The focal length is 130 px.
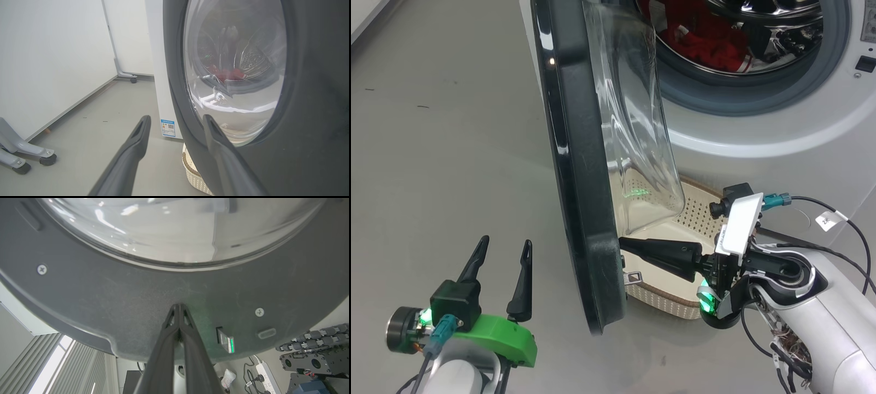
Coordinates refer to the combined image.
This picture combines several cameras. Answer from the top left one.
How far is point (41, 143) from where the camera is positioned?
61.5cm

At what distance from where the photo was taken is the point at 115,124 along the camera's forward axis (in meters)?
0.726

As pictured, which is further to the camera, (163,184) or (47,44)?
(47,44)

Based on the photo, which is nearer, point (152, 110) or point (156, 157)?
point (156, 157)

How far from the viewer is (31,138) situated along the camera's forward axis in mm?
587

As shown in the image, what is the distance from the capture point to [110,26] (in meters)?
0.937

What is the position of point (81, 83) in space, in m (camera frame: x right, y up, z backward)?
(-0.587, 0.075, -0.824)

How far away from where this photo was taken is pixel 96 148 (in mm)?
591

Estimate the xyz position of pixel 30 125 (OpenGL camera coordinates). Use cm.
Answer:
(-67.2, -13.8, -58.2)

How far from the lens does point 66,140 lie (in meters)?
0.628

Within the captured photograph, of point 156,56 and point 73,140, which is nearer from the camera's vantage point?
point 156,56

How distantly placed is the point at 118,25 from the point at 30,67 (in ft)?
1.876

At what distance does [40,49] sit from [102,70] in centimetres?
39.3

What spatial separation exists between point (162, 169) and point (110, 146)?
0.896 feet

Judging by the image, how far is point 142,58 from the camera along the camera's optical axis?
39.76 inches

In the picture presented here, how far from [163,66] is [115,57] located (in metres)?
0.797

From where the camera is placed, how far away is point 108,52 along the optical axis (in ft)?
3.224
